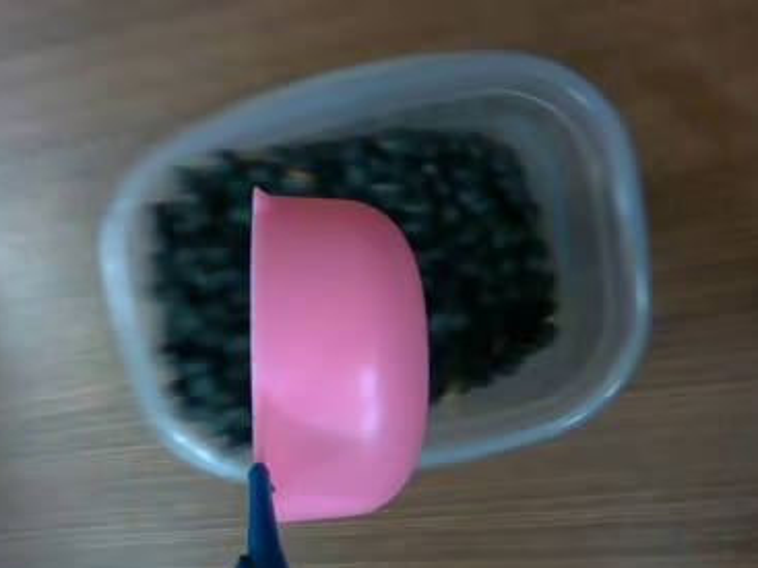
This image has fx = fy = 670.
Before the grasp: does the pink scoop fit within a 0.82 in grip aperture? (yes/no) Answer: no
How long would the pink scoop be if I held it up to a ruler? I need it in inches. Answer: 3.0 in
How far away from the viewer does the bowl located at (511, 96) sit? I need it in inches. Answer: 7.5 in
